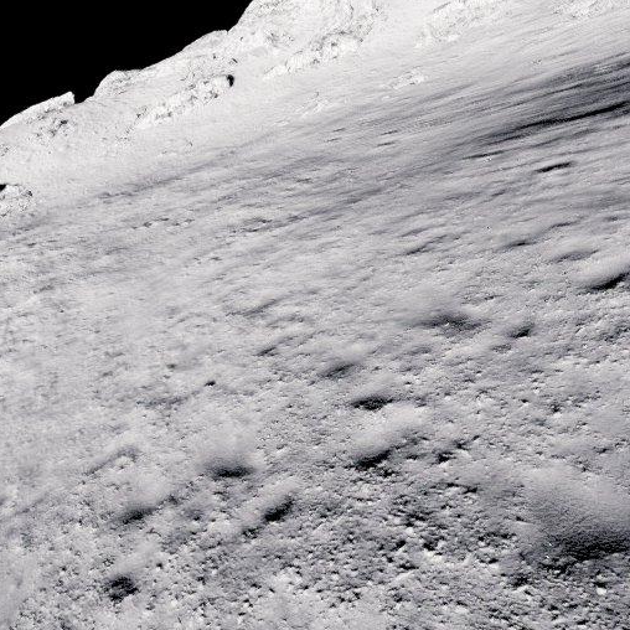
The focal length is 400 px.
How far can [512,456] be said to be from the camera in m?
4.30

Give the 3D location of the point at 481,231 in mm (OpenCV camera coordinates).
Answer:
(3584, -1789, 8913)

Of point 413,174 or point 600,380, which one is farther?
point 413,174

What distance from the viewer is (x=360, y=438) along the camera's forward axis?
17.7 ft

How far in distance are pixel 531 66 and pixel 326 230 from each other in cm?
2401

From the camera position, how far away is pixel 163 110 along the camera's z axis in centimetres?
4689

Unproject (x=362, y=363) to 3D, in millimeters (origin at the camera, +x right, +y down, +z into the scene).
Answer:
(792, 846, 6760)

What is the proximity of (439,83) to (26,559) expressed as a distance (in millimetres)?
37594

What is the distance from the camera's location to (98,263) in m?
20.6

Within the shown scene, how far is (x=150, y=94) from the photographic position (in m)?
52.8

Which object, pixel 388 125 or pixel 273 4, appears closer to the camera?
pixel 388 125

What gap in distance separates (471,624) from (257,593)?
7.09ft

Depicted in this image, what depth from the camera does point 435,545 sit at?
379cm

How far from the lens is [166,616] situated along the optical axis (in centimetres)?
431

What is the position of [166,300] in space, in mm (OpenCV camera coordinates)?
(-5327, -486, 13945)

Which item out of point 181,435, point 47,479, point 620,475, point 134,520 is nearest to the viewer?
point 620,475

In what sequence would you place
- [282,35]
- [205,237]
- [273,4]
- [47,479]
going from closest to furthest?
[47,479] → [205,237] → [282,35] → [273,4]

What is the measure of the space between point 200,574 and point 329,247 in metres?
9.06

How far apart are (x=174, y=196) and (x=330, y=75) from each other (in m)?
25.6

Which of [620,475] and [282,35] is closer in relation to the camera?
[620,475]

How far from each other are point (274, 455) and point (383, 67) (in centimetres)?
4371

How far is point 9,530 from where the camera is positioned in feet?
23.5

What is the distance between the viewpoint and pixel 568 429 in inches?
170
